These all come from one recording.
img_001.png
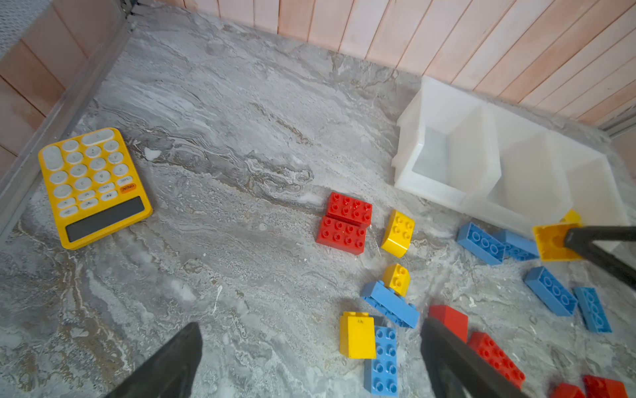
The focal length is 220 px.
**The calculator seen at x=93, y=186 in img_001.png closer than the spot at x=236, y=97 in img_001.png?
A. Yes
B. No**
A.

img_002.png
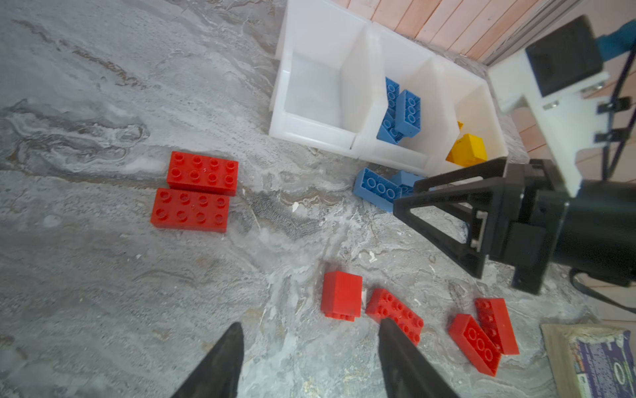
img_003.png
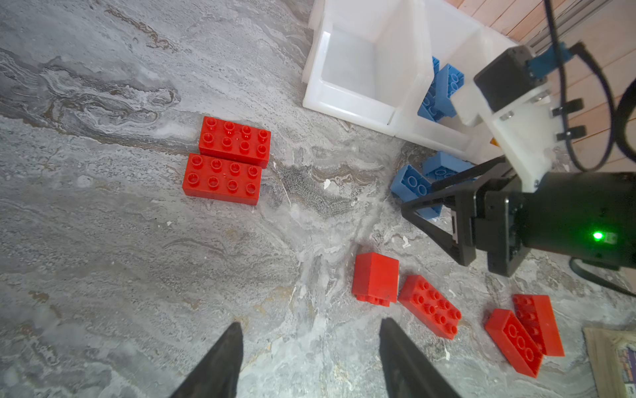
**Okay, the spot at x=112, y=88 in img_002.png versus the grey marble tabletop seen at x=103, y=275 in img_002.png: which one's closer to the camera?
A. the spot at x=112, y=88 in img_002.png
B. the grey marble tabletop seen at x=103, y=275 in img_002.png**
B.

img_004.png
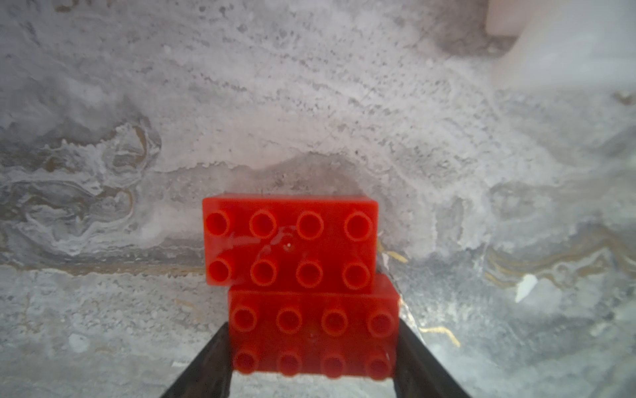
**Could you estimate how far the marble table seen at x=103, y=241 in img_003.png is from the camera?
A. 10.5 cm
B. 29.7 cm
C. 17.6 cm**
C.

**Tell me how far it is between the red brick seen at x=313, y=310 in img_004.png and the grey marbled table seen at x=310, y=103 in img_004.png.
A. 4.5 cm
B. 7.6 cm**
B.

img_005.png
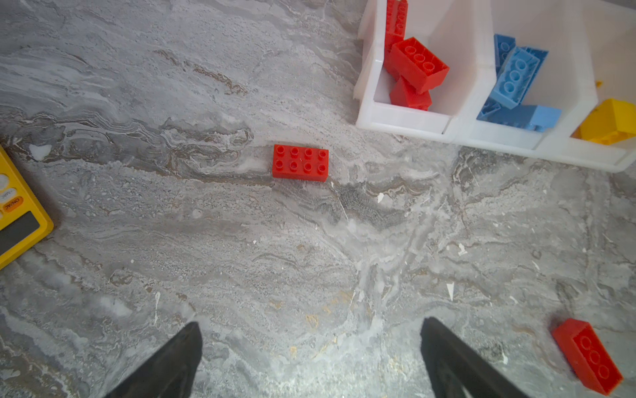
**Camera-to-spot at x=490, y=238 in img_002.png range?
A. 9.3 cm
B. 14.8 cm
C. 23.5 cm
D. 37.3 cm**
B.

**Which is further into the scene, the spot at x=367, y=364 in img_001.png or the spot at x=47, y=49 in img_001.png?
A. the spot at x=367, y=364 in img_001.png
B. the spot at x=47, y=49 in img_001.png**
B.

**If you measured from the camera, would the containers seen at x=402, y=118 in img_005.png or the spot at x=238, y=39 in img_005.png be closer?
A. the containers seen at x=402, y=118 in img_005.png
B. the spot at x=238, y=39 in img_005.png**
A.

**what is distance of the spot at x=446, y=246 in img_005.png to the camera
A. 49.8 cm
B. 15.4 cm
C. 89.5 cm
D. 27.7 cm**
D.

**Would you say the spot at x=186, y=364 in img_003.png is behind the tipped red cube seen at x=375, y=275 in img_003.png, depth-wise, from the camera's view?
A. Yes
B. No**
B.

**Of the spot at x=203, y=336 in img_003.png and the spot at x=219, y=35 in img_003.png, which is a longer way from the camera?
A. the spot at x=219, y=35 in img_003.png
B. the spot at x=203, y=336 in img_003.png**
A.

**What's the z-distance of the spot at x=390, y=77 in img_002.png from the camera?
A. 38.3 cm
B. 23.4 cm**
A.

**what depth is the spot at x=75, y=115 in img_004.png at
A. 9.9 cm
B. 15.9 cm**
A.

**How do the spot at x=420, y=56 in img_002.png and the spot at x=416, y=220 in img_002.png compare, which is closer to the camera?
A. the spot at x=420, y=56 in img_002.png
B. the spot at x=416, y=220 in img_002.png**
B.

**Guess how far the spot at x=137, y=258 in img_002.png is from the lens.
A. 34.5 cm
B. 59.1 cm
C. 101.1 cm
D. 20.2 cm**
D.

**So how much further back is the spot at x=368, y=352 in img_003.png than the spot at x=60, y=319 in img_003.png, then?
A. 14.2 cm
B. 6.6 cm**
B.

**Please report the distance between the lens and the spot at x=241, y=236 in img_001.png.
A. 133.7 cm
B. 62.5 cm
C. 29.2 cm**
C.

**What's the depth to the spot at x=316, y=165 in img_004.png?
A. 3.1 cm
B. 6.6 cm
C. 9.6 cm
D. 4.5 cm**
C.

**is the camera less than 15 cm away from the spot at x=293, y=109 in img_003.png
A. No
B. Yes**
A.

